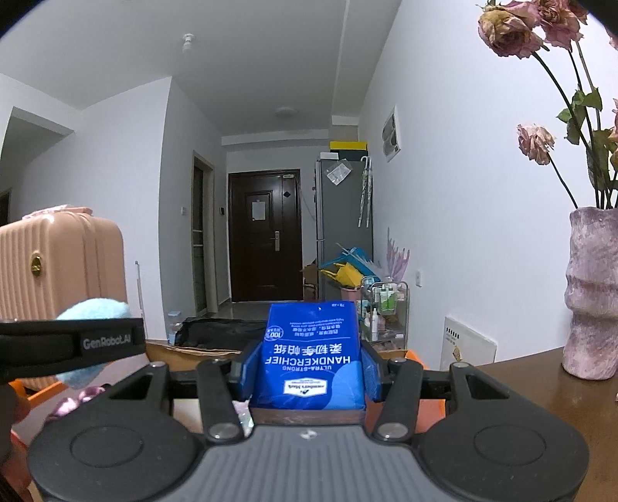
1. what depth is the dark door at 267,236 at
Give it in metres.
That's 4.42 m.
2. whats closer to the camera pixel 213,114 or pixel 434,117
Pixel 434,117.
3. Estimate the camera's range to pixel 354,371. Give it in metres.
It's 0.12 m away.
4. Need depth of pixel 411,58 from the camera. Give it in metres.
About 1.25 m from the camera.
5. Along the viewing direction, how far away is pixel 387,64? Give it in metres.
I'd estimate 1.68 m.
